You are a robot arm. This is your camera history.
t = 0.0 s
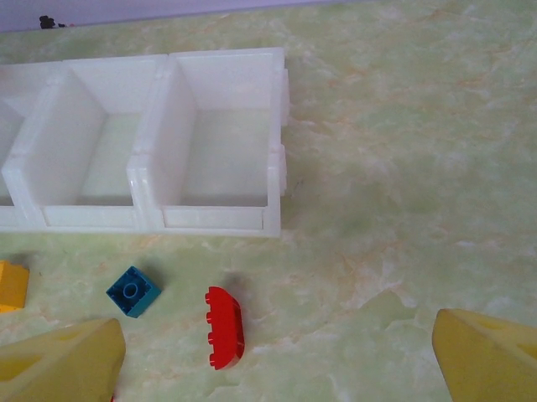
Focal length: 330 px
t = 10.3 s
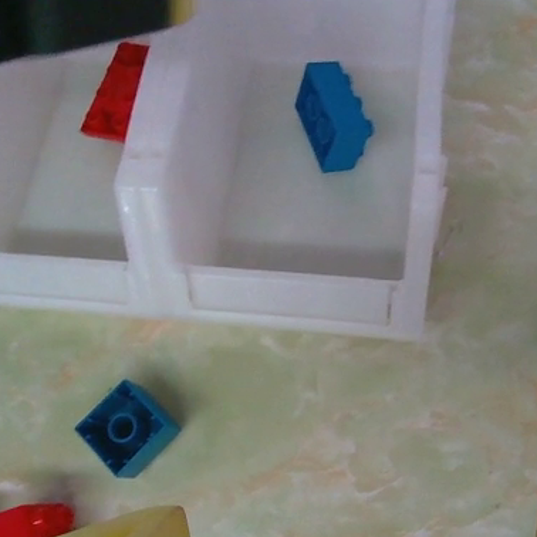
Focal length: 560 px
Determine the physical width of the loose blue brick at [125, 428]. 3.4 cm
